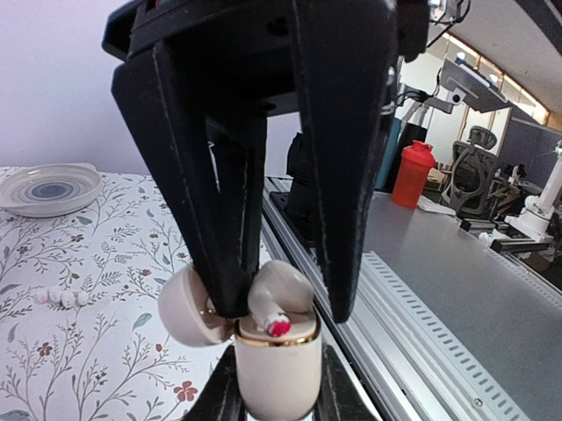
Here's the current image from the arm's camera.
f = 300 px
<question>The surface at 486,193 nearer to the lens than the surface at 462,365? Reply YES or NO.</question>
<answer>NO.</answer>
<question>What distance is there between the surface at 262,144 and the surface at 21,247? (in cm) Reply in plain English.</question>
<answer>34.5 cm or so.</answer>
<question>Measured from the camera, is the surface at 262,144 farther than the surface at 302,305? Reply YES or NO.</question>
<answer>YES.</answer>
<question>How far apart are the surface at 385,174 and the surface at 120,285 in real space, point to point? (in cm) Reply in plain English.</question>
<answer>Estimated: 71.6 cm.</answer>
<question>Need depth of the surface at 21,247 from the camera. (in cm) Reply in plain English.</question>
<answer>Approximately 26.8 cm.</answer>
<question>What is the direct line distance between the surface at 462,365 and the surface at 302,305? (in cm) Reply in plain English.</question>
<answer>Estimated: 28.8 cm.</answer>
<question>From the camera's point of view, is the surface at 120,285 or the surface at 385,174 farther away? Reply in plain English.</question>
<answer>The surface at 385,174 is the farther one.</answer>
